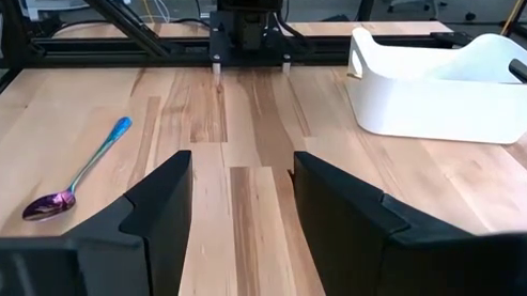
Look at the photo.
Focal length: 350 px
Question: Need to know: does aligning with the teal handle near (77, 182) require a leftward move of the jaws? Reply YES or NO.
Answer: YES

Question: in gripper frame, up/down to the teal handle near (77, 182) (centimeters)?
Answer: 13.9 down

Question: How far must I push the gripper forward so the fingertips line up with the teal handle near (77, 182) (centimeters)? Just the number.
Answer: 20.1

